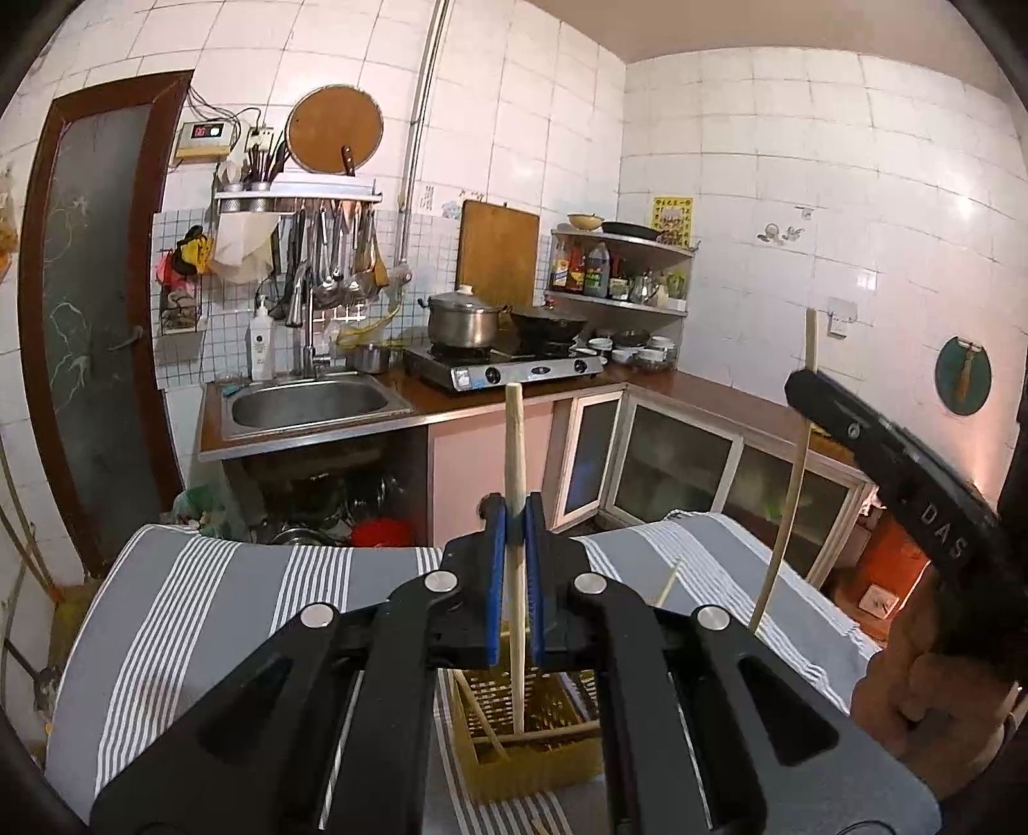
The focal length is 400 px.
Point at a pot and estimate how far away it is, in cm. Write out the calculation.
Location: (462, 320)
Endpoints: (428, 331), (500, 308)
Apparent size = sqrt((500 - 428)^2 + (331 - 308)^2) = 76 px
Actual size ≈ 25.2 cm
Distance from the camera = focal length * actual size / apparent size = 400 * 25.2 / 76 = 132.6 cm
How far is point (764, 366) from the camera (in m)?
1.62
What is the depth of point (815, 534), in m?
1.07
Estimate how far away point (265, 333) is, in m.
1.10
